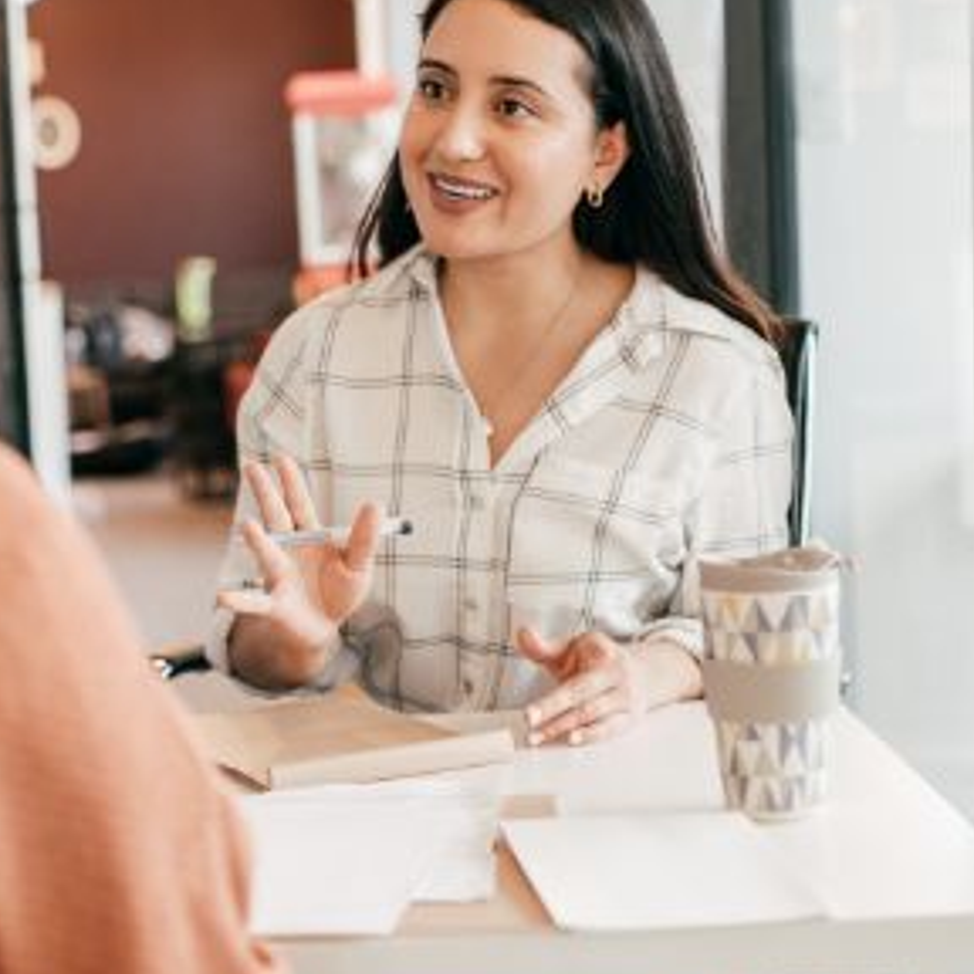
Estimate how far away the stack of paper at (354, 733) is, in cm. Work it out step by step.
Opposite edges: (207, 754), (509, 729)
True size ≈ 22.0 cm
Size in pixels = √((509 − 207)² + (754 − 729)²) = 303 px
Focal length ≈ 2400 px
Distance from the camera = focal length × true size ÷ size in pixels = 2400 × 22.0 ÷ 303 = 174.3 cm
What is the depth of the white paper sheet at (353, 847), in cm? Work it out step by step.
Opposite edges: (250, 869), (493, 848)
True size ≈ 15.3 cm
Size in pixels = √((493 − 250)² + (869 − 848)²) = 244 px
Distance from the camera = focal length × true size ÷ size in pixels = 2400 × 15.3 ÷ 244 = 150.5 cm
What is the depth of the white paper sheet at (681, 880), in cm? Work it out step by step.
Opposite edges: (502, 828), (819, 914)
True size ≈ 19.9 cm
Size in pixels = √((819 − 502)² + (914 − 828)²) = 328 px
Distance from the camera = focal length × true size ÷ size in pixels = 2400 × 19.9 ÷ 328 = 145.6 cm
